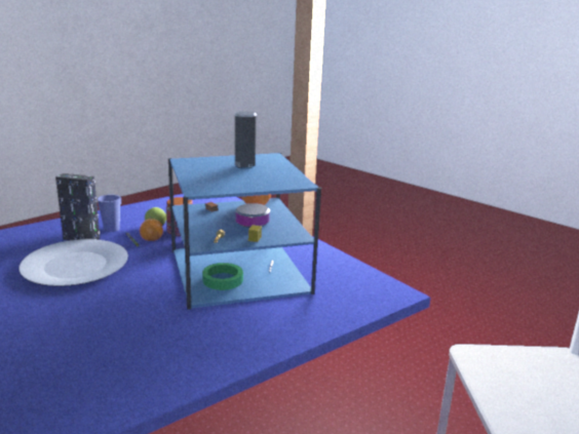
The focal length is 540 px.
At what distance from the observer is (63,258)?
55.79 inches

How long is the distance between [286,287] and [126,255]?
1.454 feet

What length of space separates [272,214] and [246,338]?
0.38 meters

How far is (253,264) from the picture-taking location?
55.98 inches

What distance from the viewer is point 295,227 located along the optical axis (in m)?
1.33

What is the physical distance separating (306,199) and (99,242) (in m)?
1.32

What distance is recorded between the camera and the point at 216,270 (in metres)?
1.36

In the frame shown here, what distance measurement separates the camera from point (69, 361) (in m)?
1.02

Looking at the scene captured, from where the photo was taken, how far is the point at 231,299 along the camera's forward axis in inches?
49.22

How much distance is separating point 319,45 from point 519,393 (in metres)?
1.59

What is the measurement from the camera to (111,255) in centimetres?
142.9

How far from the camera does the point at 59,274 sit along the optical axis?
52.42 inches

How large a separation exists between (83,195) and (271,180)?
570mm

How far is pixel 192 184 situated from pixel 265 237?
211mm

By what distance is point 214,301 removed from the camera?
1.24 m

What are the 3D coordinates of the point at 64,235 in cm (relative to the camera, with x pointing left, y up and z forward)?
(64.8, -5.3, 152.6)

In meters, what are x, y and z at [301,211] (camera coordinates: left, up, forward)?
(-0.057, 0.025, 2.670)

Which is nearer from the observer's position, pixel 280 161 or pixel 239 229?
pixel 239 229

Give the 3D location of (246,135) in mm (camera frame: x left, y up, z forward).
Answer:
(102, 195, 1292)
